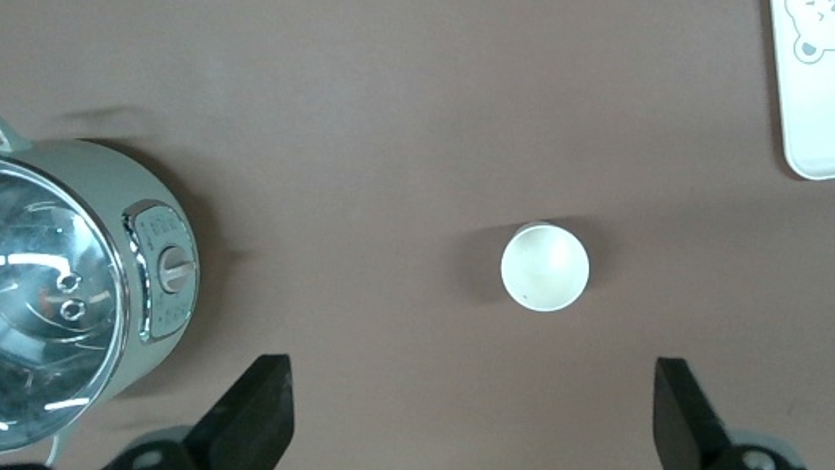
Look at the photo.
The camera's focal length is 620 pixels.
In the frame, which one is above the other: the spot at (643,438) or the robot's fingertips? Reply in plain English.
The robot's fingertips appear above the spot at (643,438) in the frame.

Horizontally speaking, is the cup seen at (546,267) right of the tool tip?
yes

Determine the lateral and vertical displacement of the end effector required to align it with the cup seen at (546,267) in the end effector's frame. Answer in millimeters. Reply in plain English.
To center the cup seen at (546,267) on the tool axis, the gripper moves 43mm to the right and 79mm down.

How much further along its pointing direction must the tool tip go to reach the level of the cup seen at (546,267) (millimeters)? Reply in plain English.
Ignoring sideways offset, the cup seen at (546,267) is ahead of the fingertips along the gripper's axis by 417mm.

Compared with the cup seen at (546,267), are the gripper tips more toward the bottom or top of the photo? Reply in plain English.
The gripper tips are nearer the bottom of the photo than the cup seen at (546,267).

